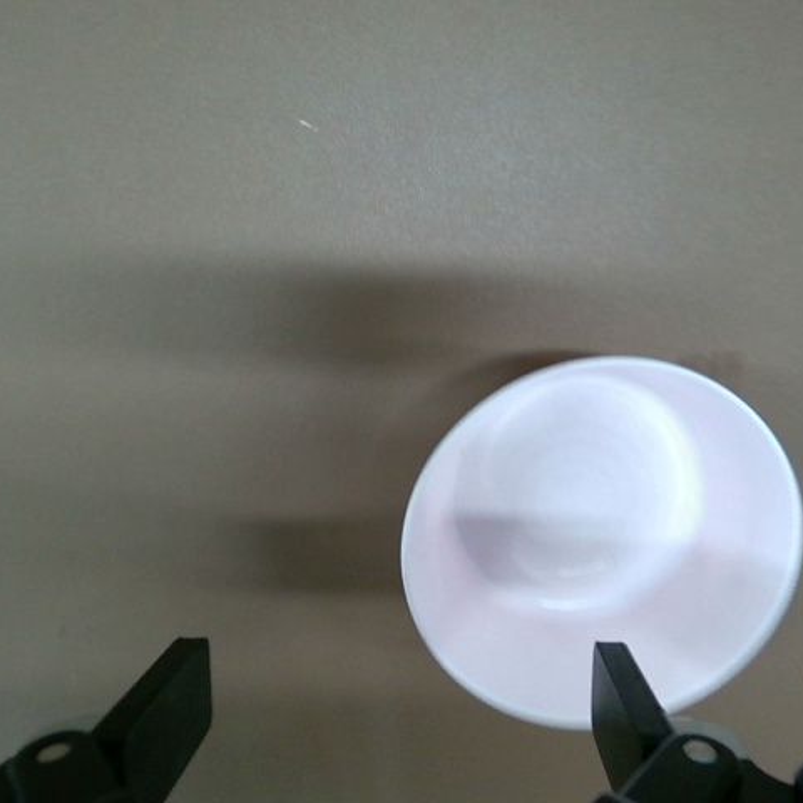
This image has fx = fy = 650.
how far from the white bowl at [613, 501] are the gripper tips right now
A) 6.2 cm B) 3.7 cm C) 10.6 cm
C) 10.6 cm
